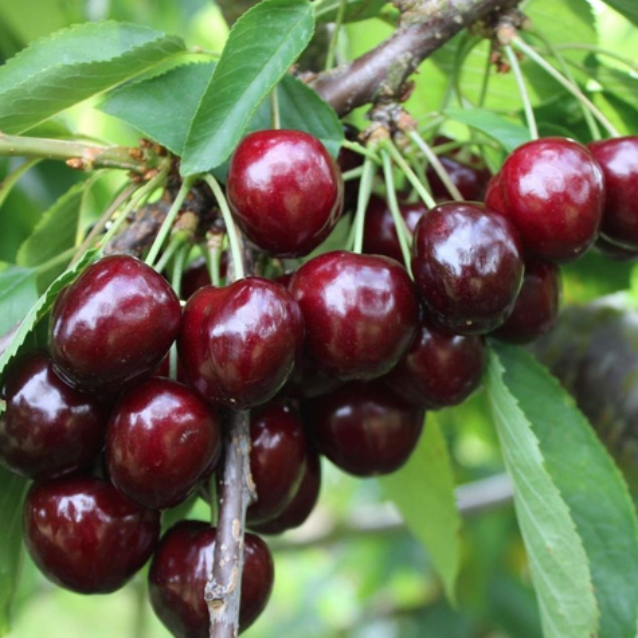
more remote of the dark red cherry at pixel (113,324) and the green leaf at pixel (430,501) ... the green leaf
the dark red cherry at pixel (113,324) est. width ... 25 millimetres
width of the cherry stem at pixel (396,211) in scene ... 2 millimetres
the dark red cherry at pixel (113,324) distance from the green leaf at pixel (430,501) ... 113 millimetres
